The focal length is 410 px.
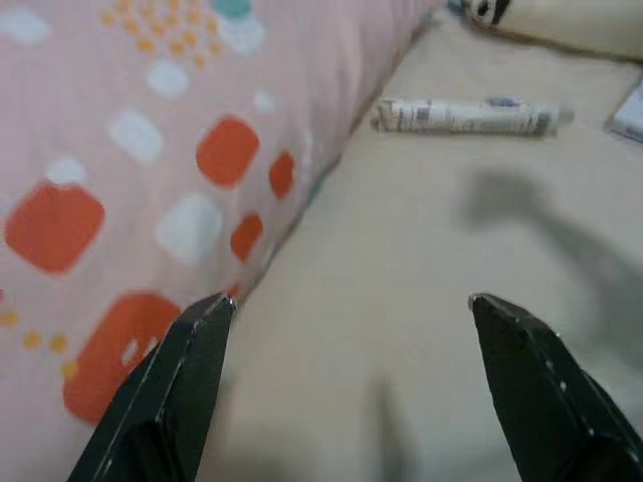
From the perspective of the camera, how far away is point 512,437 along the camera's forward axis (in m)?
0.085

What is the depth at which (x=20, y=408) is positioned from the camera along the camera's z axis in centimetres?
11.9

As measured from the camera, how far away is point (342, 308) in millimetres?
216

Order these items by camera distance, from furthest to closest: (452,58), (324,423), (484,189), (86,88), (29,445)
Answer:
(452,58), (484,189), (324,423), (86,88), (29,445)

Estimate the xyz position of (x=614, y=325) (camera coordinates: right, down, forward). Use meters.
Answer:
(0.152, 0.045, 0.212)

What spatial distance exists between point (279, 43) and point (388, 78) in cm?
14.8

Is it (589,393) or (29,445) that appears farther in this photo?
(29,445)

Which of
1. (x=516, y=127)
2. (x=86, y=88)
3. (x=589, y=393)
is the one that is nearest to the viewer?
(x=589, y=393)

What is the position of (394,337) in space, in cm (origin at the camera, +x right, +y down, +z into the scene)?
(3.6, 4.9, 20.7)

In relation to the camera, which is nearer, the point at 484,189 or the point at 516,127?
the point at 484,189

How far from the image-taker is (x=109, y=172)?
15.1cm

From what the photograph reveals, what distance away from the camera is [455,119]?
0.308 metres

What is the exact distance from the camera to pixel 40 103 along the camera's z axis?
0.150 meters

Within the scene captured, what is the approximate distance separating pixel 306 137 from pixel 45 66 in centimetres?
11.9

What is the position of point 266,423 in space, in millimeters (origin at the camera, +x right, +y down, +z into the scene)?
(-26, 82, 182)

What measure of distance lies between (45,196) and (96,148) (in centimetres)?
2.6

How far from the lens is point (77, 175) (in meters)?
0.145

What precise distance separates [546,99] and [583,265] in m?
0.177

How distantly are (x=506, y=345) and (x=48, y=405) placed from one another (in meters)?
0.131

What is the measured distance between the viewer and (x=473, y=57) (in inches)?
15.31

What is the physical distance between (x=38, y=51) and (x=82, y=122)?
38mm

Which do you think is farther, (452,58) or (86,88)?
(452,58)

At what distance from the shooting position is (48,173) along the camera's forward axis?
0.140 m
